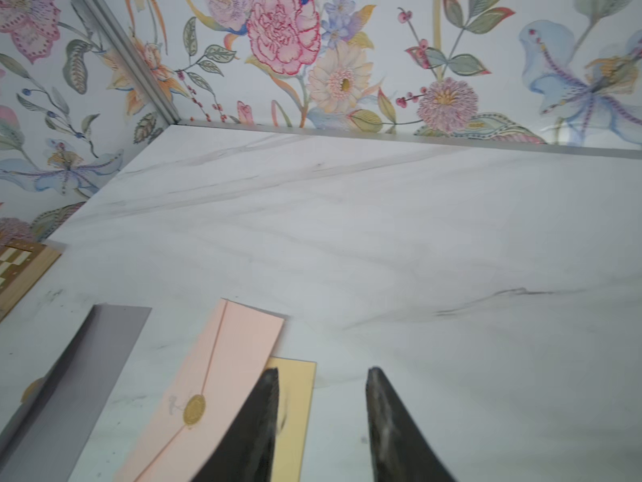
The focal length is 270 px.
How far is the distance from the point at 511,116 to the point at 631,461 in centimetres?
39.8

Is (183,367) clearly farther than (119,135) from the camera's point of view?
No

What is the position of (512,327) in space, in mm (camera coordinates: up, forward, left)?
(-80, 270, -190)

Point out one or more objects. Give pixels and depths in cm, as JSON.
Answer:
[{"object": "grey letter paper", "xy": [81, 376], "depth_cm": 35.4}, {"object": "pink envelope", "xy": [216, 388], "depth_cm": 30.6}]

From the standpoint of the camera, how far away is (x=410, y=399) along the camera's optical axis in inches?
10.13

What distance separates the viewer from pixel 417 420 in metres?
0.248

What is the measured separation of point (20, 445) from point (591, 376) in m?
0.601

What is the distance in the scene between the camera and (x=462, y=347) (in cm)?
27.1

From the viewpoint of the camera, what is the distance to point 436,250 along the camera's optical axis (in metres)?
0.336

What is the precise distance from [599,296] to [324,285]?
0.281 metres

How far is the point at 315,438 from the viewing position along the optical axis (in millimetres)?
258

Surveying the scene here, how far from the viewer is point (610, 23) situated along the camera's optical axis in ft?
0.992

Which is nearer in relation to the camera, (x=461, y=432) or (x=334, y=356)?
(x=461, y=432)

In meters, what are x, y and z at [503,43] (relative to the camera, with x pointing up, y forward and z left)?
(0.248, 0.354, -0.247)

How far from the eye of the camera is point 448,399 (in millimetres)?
250

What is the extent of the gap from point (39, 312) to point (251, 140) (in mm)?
463

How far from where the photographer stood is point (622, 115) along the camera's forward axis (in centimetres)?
35.9

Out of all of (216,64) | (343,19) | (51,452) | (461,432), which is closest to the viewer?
(461,432)
